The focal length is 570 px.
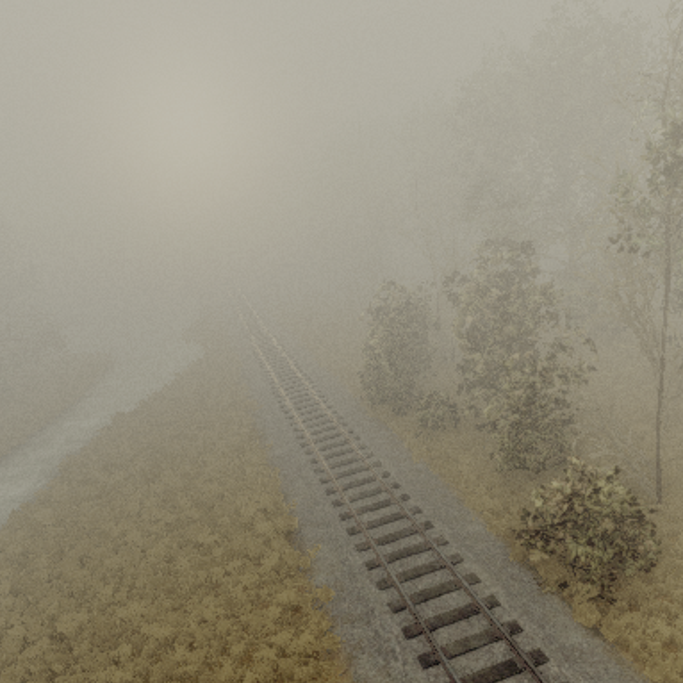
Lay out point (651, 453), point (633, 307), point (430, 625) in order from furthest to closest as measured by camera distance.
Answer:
point (651, 453) → point (633, 307) → point (430, 625)

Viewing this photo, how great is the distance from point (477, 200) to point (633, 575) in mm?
22063

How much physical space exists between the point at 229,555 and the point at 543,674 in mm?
10456

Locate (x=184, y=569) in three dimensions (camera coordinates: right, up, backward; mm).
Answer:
(-5143, -7540, -17976)

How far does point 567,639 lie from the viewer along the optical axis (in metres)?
12.1

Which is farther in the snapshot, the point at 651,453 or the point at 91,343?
the point at 91,343

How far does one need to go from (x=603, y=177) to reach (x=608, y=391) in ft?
47.9

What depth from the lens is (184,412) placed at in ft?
113

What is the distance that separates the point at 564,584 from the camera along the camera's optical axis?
13.7 meters

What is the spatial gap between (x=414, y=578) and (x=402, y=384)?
1315cm

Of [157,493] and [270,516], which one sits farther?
[157,493]

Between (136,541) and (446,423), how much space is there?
13.1 m

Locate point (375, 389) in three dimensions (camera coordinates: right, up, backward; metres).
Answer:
(1.67, -2.51, -27.91)

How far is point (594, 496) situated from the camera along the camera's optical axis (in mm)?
13542

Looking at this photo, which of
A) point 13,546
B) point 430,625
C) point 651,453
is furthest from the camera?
point 13,546

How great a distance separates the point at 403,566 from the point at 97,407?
3237cm
